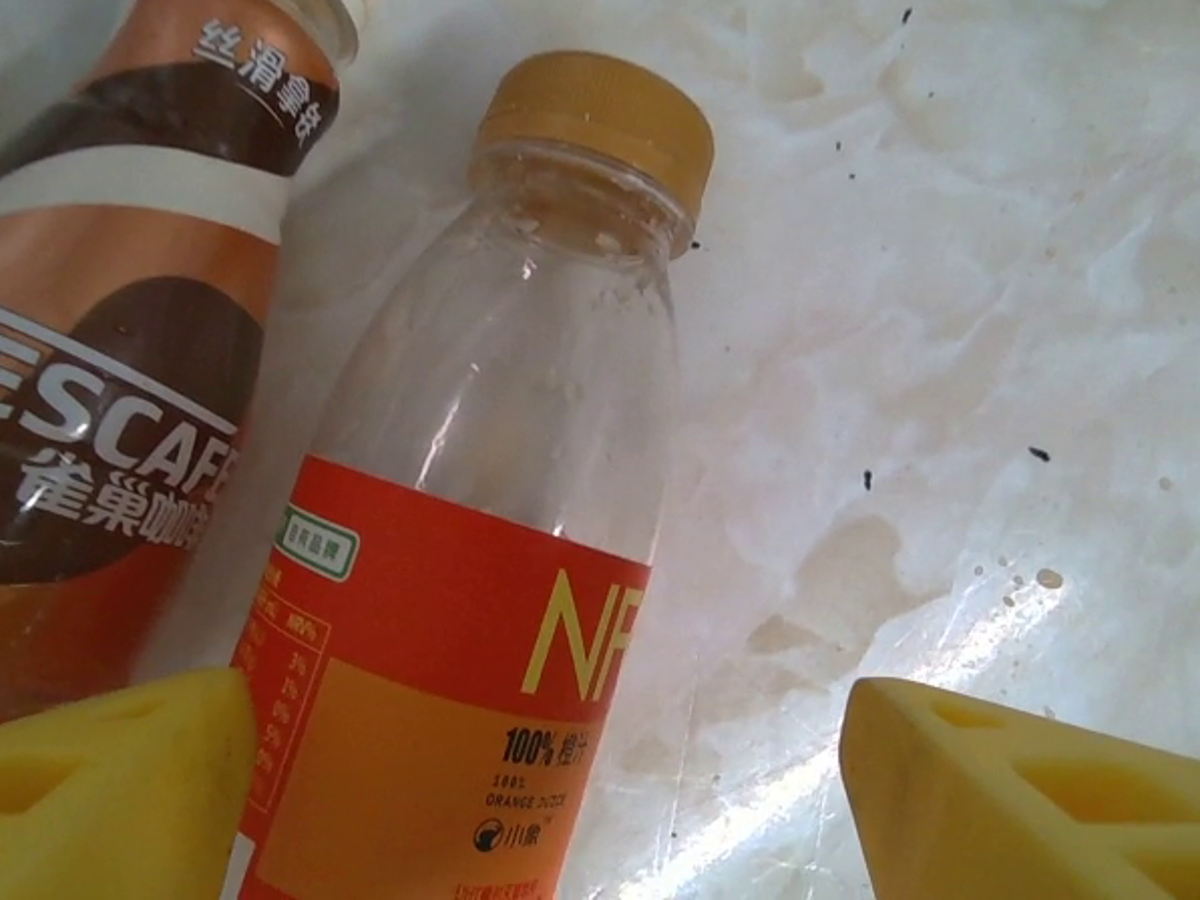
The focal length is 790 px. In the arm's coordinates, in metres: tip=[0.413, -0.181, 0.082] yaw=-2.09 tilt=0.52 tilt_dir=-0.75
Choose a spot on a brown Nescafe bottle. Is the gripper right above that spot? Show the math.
Brown Nescafe bottle: at (97, 398)
Where the gripper would land: (541, 693)
Gap right in the picture ≈ -0.057 m
Gap up in the picture ≈ 0.038 m
Picture right, in the arm's axes = (cos(yaw), sin(yaw)) = (cos(-2.09), sin(-2.09)) = (-0.496, -0.868)
Picture up, in the arm's axes = (-sin(yaw), cos(yaw)) = (0.868, -0.496)
Move = gap right × picture right + gap up × picture up = -0.057 × (-0.496, -0.868) + 0.038 × (0.868, -0.496) = (0.061, 0.031) m
New position = tip + move = (0.413, -0.181) + (0.061, 0.031) = (0.474, -0.150) m
Length of the move = √(0.061² + 0.031²) = 0.068 m
Lined up (within 0.02 m)? 0.068 ≥ 0.02, so no
